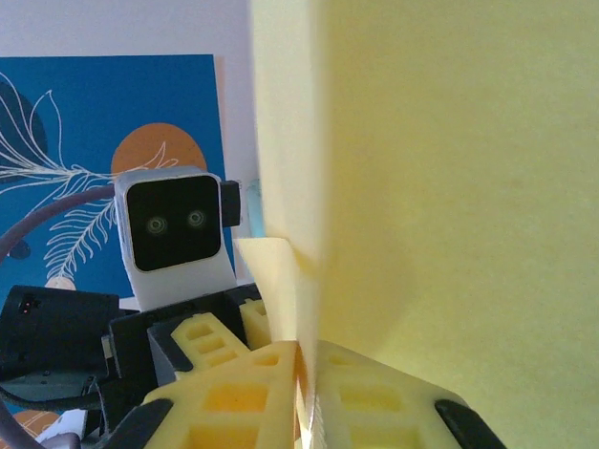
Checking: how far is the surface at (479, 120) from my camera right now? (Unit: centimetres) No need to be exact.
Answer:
~17 cm
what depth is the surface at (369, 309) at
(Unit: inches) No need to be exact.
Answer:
~7 in
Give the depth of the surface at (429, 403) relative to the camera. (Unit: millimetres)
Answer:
~62 mm
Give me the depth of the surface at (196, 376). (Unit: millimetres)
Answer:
~71 mm
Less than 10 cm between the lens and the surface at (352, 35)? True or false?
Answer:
False
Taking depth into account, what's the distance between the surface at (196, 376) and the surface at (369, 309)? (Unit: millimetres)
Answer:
~118 mm
